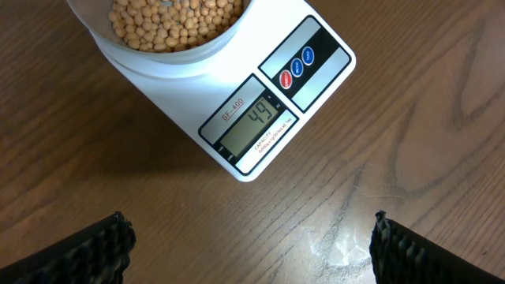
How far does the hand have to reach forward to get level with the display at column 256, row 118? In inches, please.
5.1 inches
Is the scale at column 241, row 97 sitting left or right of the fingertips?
left
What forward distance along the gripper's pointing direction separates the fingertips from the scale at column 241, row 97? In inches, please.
5.3 inches
